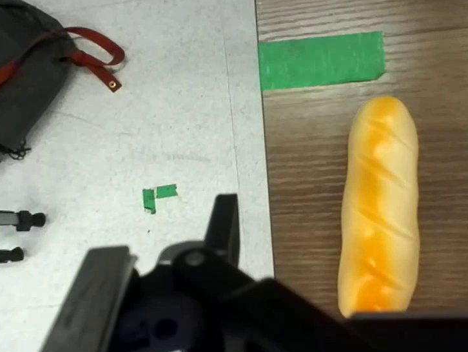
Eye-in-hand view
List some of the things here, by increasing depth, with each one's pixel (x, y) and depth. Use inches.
toy bread baguette: [378, 265]; 7.5 in
green tape strip: [335, 60]; 9.2 in
green tape strip: [167, 190]; 38.3 in
green tape strip: [148, 195]; 38.4 in

